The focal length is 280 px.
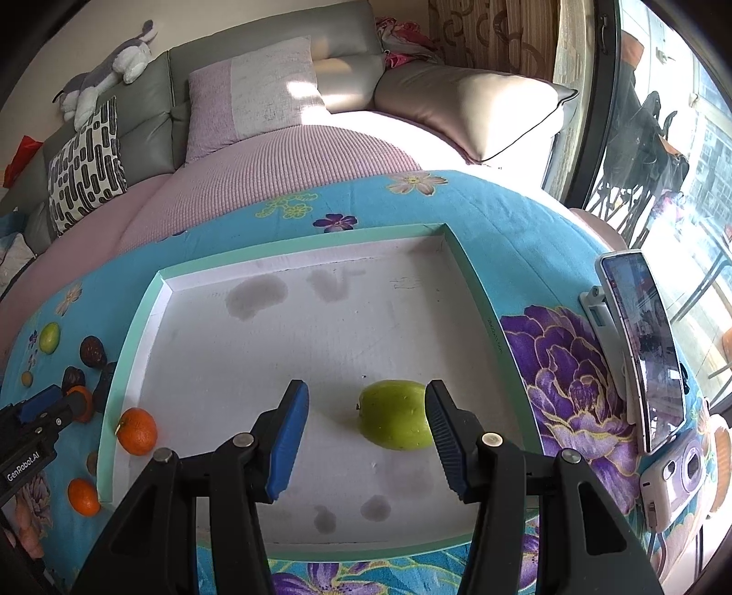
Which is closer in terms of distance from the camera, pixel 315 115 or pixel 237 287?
pixel 237 287

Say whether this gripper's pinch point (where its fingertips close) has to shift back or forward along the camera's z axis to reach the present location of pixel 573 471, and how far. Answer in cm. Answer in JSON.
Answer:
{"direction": "back", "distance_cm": 7.7}

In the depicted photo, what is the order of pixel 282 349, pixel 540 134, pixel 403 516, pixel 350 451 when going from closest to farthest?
pixel 403 516
pixel 350 451
pixel 282 349
pixel 540 134

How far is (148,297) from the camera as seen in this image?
0.215 meters

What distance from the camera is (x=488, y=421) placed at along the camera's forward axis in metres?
0.155

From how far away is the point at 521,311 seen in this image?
20.0cm

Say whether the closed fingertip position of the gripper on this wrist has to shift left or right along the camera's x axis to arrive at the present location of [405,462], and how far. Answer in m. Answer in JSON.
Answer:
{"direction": "right", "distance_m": 0.023}

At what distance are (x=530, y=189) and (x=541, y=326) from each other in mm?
257

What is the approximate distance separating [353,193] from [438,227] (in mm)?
148

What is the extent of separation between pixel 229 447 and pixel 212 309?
19.3cm

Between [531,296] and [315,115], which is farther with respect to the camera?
[315,115]

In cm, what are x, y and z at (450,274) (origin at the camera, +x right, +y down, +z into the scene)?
(7.3, -3.4, 22.8)

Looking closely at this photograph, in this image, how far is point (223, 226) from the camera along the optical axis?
32.0 centimetres

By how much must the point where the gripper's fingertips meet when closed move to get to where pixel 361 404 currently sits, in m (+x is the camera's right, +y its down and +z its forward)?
(-0.003, 0.011, 0.013)

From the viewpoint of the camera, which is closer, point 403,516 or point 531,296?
point 403,516

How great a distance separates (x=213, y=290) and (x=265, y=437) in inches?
8.34

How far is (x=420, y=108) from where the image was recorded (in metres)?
0.518

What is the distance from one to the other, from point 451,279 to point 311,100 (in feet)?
2.170

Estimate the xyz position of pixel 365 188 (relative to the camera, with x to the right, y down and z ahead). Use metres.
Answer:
(0.001, -0.164, 0.339)

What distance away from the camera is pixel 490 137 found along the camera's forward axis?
15.35 inches

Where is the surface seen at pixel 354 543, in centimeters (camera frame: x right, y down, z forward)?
(-0.6, 12.9, 11.9)

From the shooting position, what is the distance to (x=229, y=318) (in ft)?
0.728

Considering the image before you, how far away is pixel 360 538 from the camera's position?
12.1cm

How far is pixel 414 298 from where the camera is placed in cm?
22.0

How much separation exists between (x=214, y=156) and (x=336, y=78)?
1.493 ft

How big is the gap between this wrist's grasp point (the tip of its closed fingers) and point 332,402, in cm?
5.3

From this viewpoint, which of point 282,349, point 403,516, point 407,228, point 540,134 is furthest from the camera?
point 540,134
